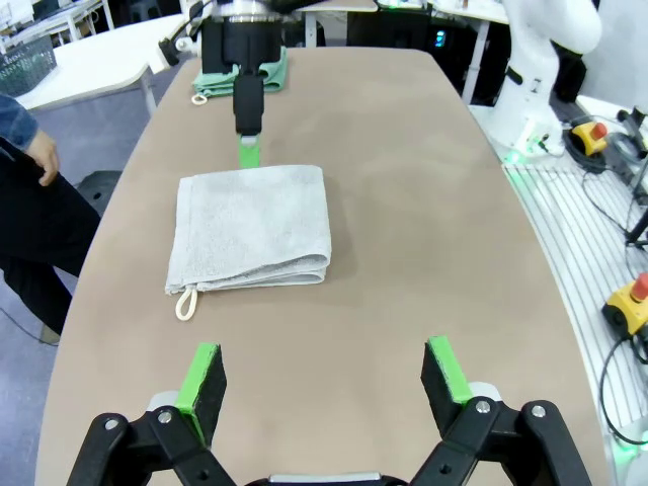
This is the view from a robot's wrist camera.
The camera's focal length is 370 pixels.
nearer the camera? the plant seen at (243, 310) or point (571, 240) not visible
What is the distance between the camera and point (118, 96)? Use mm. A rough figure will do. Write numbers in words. two thousand four hundred seventy-five millimetres
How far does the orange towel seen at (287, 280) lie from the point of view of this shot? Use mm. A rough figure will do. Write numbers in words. not in view
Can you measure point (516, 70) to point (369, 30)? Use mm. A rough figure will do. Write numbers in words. one thousand one hundred thirty-four millimetres
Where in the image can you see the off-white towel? (251, 229)
